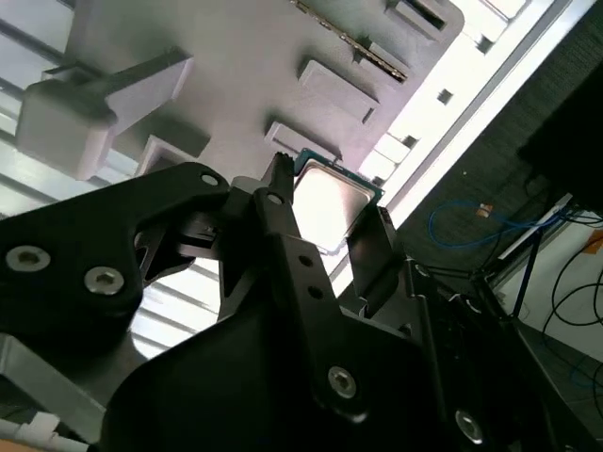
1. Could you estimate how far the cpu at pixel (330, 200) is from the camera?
The cpu at pixel (330, 200) sits about 14.7 cm away.
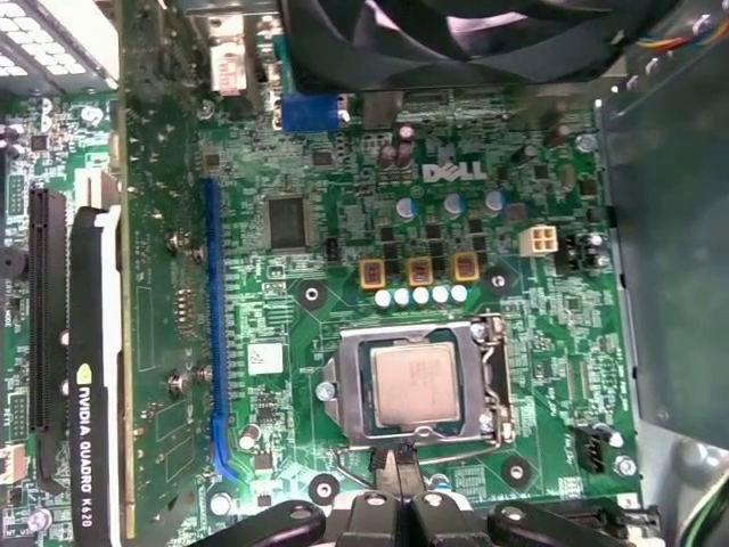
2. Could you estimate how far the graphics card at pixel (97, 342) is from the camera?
The graphics card at pixel (97, 342) sits about 10.5 cm away.
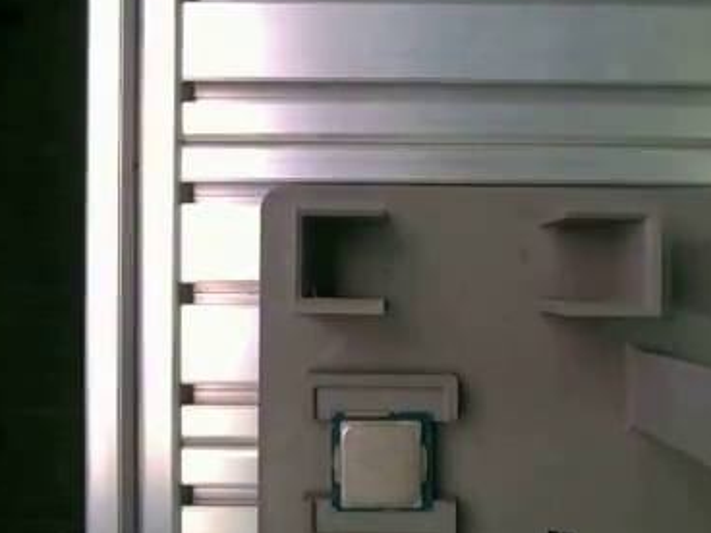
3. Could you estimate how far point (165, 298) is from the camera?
Point (165, 298) sits about 30.6 cm away.
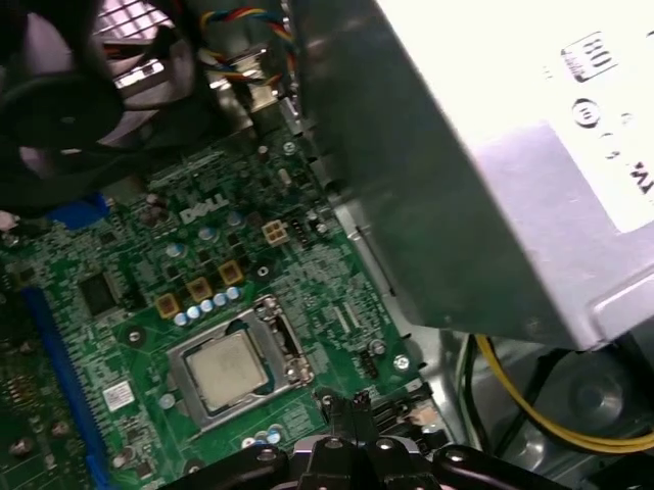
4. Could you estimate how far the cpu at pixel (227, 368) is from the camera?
The cpu at pixel (227, 368) sits about 20.6 cm away.
